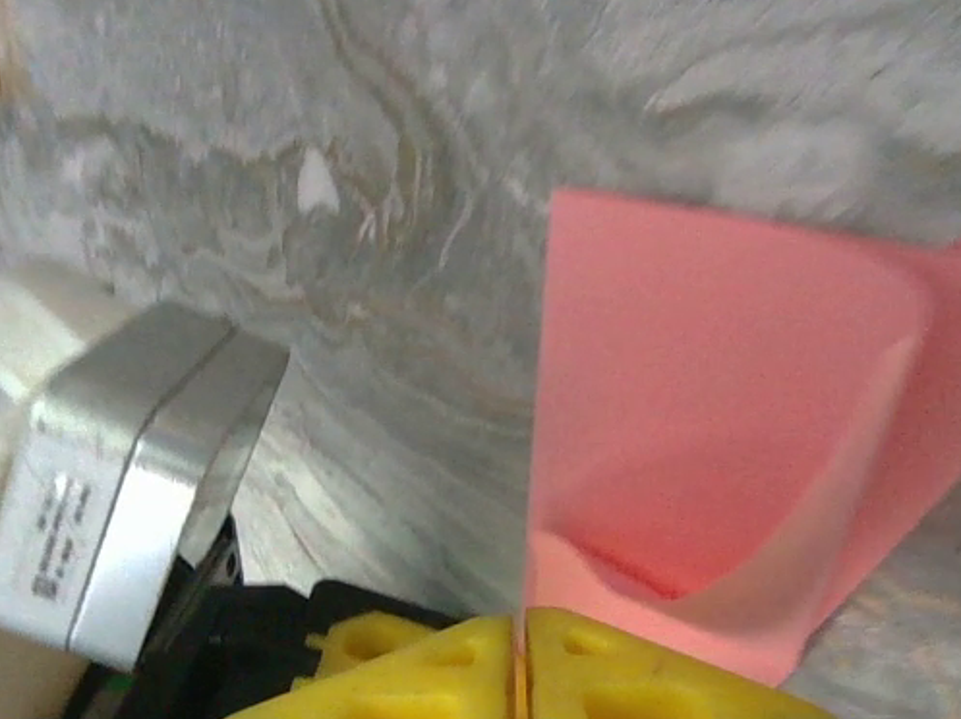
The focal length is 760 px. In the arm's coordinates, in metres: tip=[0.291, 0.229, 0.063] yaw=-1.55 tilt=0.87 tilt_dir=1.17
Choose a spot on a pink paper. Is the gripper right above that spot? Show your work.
Pink paper: pixel (766, 395)
Where the gripper would land: (723, 550)
Error right in the image ≈ 0.007 m
Error up in the image ≈ 0.026 m
Image right, in the arm's axes = (cos(yaw), sin(yaw)) = (cos(-1.55), sin(-1.55)) = (0.021, -1.000)
Image up, in the arm's axes = (-sin(yaw), cos(yaw)) = (1.000, 0.021)
Move = error right * image right + error up * image up = 0.007 * (0.021, -1.000) + 0.026 * (1.000, 0.021) = (0.026, -0.006) m
New position = tip + move = (0.291, 0.229) + (0.026, -0.006) = (0.317, 0.223) m
Distance to move = sqrt(0.026^2 + (-0.006)^2) = 0.027 m
Lined up (within 0.02 m)? 0.027 >= 0.02, so no
